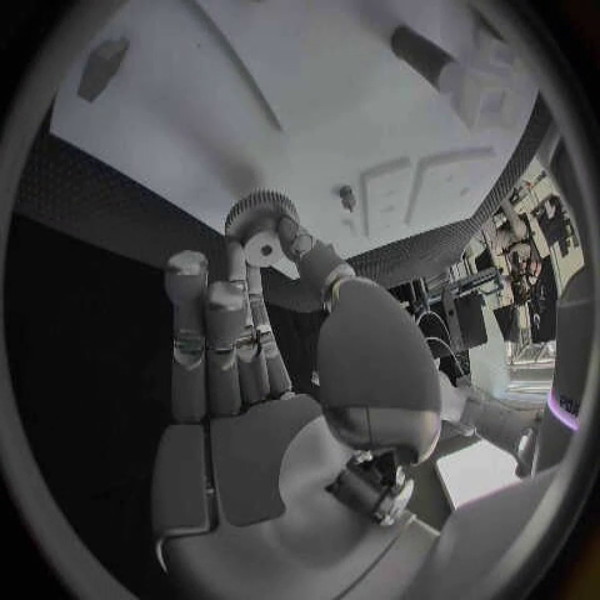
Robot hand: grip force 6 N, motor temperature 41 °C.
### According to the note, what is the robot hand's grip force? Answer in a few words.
6 N

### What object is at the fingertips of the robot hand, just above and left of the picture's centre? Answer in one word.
Gear

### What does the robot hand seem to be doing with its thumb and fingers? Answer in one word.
Grasping

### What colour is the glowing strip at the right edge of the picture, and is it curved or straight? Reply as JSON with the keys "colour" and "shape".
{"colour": "purple", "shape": "curved"}

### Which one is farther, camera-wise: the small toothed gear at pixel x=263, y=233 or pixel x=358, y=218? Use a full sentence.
Of the small toothed gear at pixel x=263, y=233 and pixel x=358, y=218, the more remote from the camera is pixel x=358, y=218.

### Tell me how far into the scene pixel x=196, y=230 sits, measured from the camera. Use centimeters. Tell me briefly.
In camera coordinates, pixel x=196, y=230 has a depth of 16.9 cm.

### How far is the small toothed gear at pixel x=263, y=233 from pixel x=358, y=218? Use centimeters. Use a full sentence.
The 3D distance between the small toothed gear at pixel x=263, y=233 and pixel x=358, y=218 comes to 14.5 cm.

